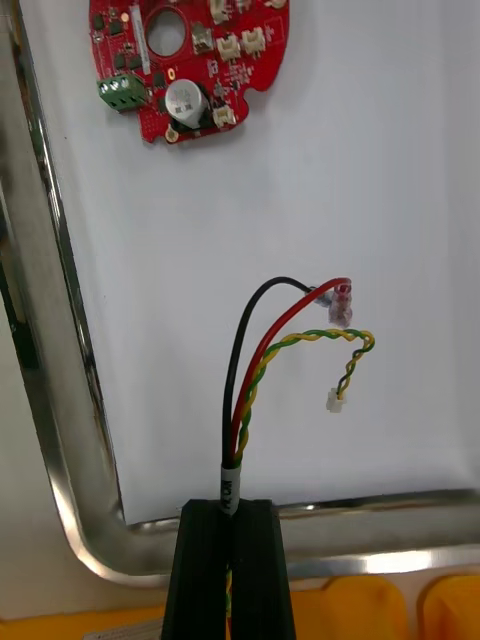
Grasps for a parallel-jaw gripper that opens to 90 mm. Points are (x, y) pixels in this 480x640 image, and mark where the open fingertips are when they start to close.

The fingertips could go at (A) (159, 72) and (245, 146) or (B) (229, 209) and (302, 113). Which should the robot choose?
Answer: A

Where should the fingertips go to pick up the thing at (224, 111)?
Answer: [[165, 160], [228, 51]]

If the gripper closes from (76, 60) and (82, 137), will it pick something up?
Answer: No

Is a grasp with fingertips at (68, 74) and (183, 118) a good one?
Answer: No

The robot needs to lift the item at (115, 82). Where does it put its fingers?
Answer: [[120, 52], [128, 131]]

